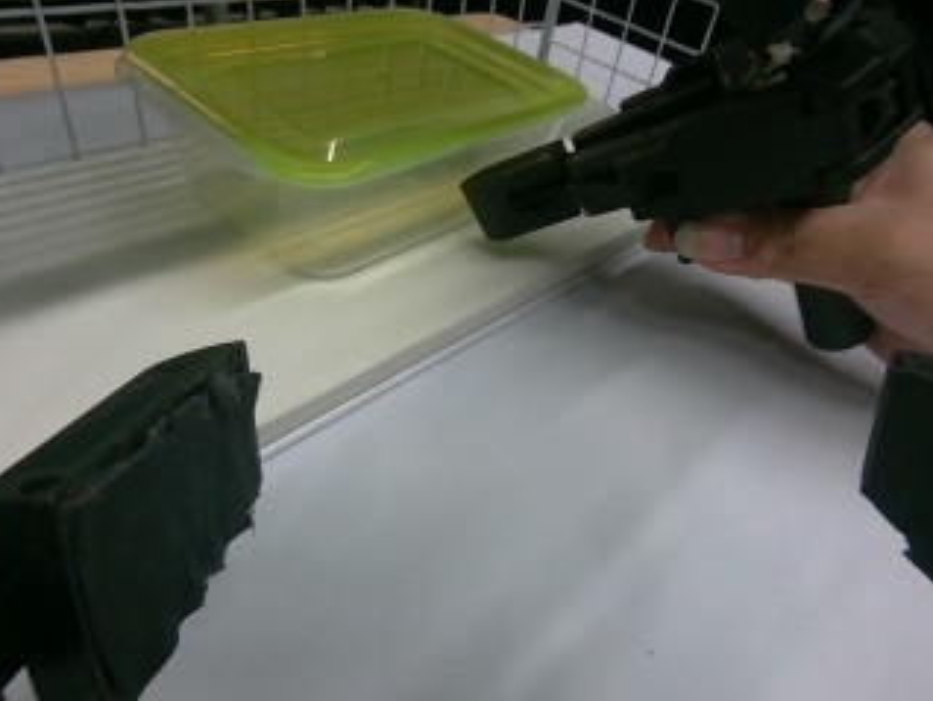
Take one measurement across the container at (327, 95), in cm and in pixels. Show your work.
Real size ≈ 14.0 cm
Edges: (183, 160), (554, 123)
Size in the image = √((554 - 183)² + (160 - 123)²) = 373 px
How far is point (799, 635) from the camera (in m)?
0.172
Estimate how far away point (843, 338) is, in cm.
23.2
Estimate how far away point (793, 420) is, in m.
0.235
